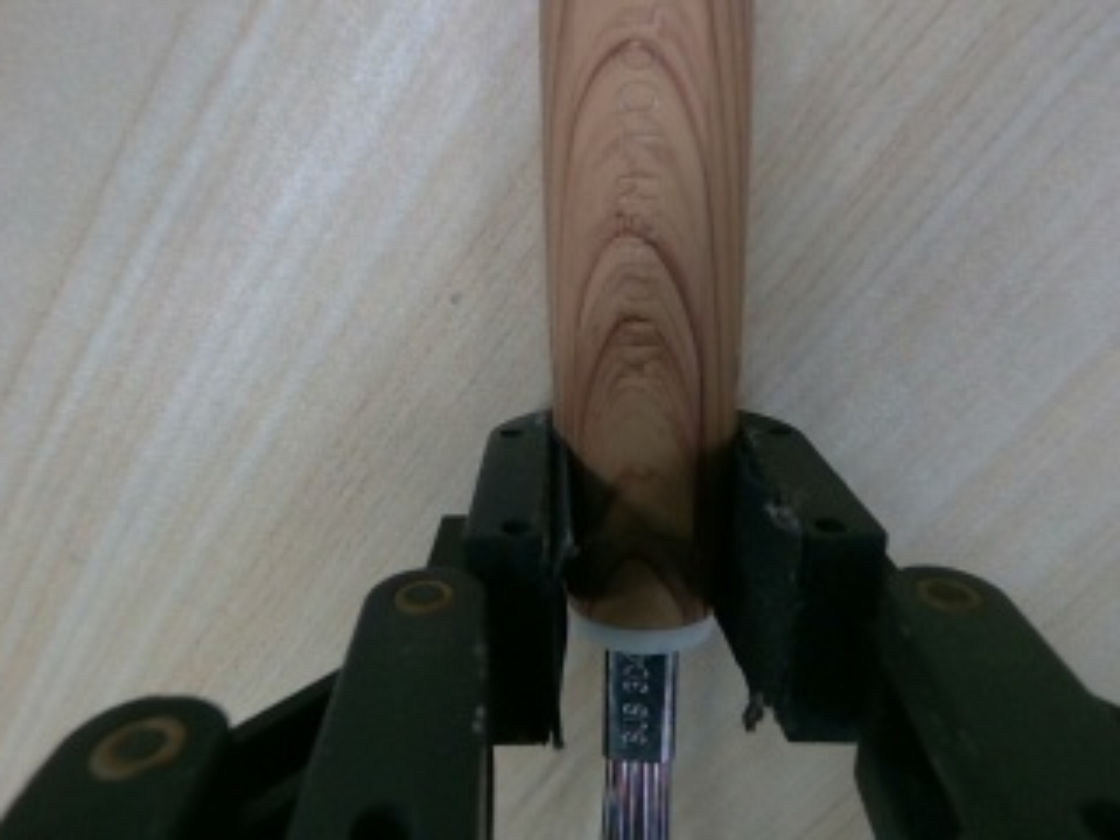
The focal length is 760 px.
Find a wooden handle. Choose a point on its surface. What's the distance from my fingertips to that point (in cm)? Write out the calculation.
Where the fingertips would meet: pixel (646, 463), depth ≈ 11.2 cm
Wooden handle: pixel (645, 68), depth ≈ 8.1 cm
Ahead = object depth − fingertip depth = 8.1 − 11.2 = -3.1 cm
Right of the fingertips ≈ -0.3 cm
Down from the fingertips ≈ -4.4 cm
Straight-line distance = √(ahead² + right² + down²) = √((-3.1)² + (-0.3)² + (-4.4)²) = 5.4 cm
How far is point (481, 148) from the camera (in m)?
0.13
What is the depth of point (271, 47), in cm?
12.6
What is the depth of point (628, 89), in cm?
8.1
